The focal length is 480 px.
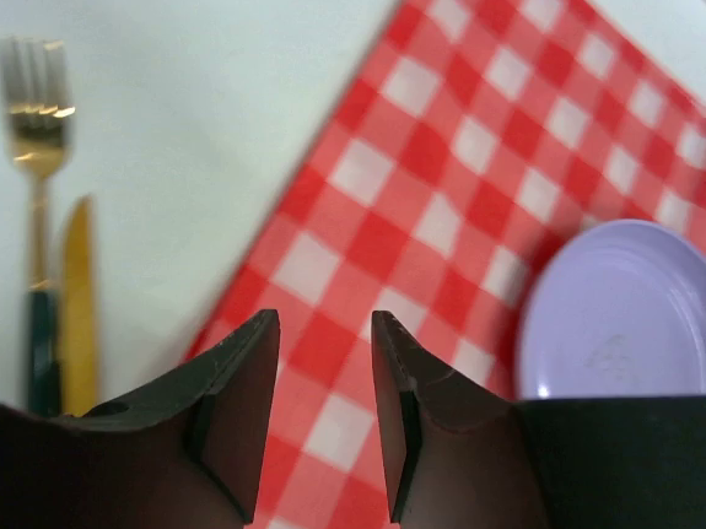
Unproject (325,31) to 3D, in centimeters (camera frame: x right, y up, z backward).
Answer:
(-1.6, 13.4, -27.5)

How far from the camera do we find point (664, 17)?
39.5 centimetres

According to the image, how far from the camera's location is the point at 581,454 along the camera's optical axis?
0.032 metres

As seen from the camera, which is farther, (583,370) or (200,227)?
(583,370)

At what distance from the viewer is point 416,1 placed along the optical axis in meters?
0.294

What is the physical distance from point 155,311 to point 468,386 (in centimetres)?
17.5

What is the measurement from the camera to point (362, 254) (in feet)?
0.866

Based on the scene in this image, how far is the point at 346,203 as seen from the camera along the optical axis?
10.40 inches

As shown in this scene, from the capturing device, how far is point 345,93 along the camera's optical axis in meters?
0.273

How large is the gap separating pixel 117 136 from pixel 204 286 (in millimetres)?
82

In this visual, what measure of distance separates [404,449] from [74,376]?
0.592 feet

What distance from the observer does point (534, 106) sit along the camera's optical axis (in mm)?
328

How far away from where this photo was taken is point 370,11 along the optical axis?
0.288 m

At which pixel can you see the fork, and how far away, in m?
(36,125), 0.213 m

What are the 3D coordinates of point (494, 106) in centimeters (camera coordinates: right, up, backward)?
(9.2, 10.4, -31.5)

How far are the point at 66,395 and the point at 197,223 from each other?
9.4 centimetres

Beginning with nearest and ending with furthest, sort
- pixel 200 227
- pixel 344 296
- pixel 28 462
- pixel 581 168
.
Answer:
pixel 28 462 < pixel 200 227 < pixel 344 296 < pixel 581 168

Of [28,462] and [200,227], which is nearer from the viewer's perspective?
[28,462]
